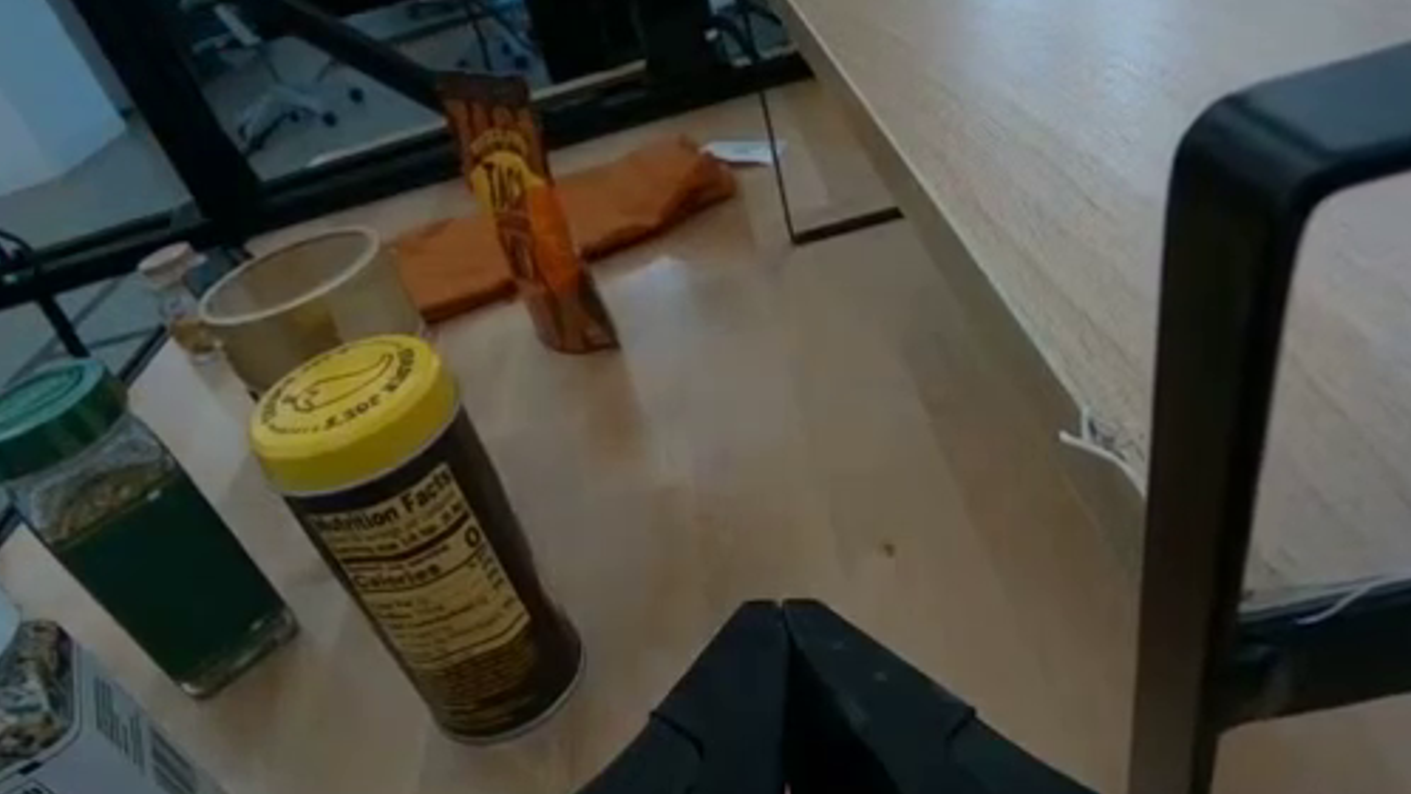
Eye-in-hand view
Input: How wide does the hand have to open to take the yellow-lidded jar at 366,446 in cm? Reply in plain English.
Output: Width-wise, the yellow-lidded jar at 366,446 comes in at 4.6 centimetres.
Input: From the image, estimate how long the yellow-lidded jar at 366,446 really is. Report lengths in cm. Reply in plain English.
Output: The maximum extent of the yellow-lidded jar at 366,446 is roughly 11.6 centimetres.
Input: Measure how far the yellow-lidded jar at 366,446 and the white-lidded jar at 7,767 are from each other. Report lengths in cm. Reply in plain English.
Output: From the yellow-lidded jar at 366,446 to the white-lidded jar at 7,767 it is 10.0 centimetres.
